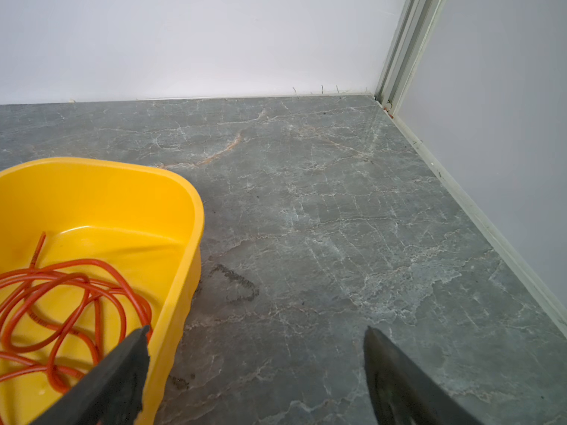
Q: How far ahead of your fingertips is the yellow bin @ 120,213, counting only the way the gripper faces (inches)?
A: 4.8 in
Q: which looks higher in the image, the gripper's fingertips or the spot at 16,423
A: the gripper's fingertips
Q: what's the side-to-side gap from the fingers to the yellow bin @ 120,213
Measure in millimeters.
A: 110 mm left
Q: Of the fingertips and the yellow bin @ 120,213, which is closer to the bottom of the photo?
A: the fingertips
